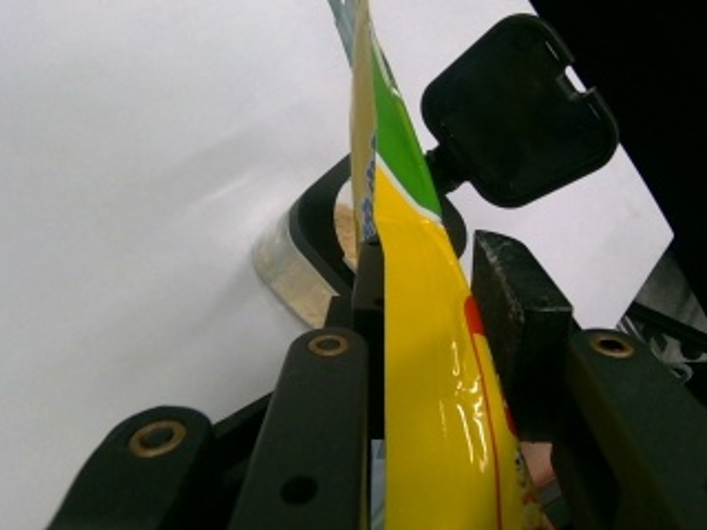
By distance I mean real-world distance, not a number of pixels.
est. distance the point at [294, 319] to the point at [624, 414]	23 cm.
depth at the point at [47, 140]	24 cm.
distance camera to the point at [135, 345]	24 cm.
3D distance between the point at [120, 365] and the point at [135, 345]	1 cm.
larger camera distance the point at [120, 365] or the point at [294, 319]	The point at [294, 319].
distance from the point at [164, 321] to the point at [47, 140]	10 cm.
